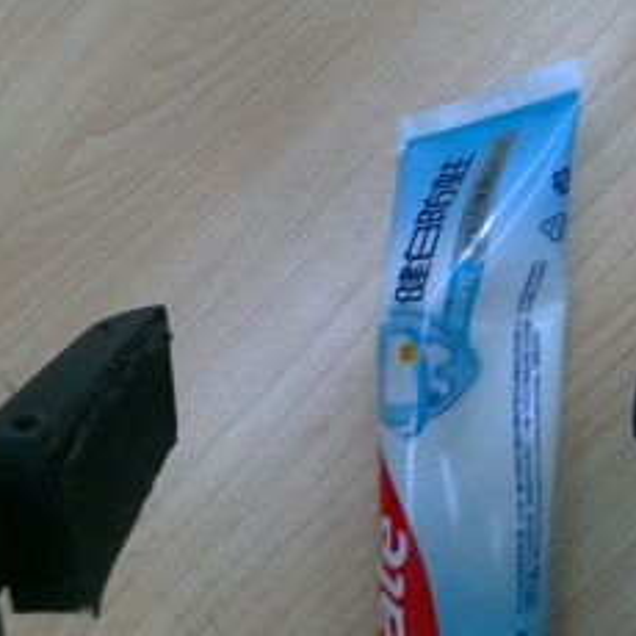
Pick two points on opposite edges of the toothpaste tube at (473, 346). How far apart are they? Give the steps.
Real size: about 4.4 cm
Edge pixels: (379, 340), (561, 352)
Size in the image = sqrt((561 - 379)^2 + (352 - 340)^2) = 182 px
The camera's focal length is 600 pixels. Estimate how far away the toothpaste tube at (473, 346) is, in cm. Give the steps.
Distance from the camera = focal length * real size / size in the image = 600 * 4.4 / 182 = 14.5 cm
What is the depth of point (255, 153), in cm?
18.9
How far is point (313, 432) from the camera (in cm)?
18.2
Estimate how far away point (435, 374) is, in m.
0.141
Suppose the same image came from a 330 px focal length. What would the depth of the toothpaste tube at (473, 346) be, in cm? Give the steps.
Distance from the camera = focal length * real size / size in the image = 330 * 4.4 / 182 = 8.0 cm
